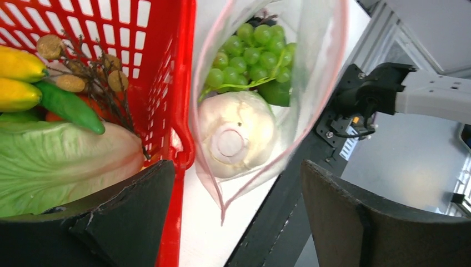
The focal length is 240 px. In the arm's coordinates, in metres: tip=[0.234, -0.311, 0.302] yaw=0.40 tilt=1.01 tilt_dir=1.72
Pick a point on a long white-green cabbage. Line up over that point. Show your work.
Long white-green cabbage: pixel (63, 162)
Going straight down, the gripper lands at: (176, 160)
Error right in the image ≈ -0.121 m
Error up in the image ≈ 0.000 m
Image right, in the arm's axes = (cos(yaw), sin(yaw)) = (cos(0.40), sin(0.40)) = (0.921, 0.389)
Image up, in the arm's axes = (-sin(yaw), cos(yaw)) = (-0.389, 0.921)
Move = error right × image right + error up × image up = -0.121 × (0.921, 0.389) + 0.000 × (-0.389, 0.921) = (-0.111, -0.047) m
Goal = tip + move = (0.234, -0.311) + (-0.111, -0.047) = (0.123, -0.358) m
Distance to move = √((-0.111)² + (-0.047)²) = 0.121 m
Lined up before the move (within 0.02 m)? 0.121 ≥ 0.02, so no
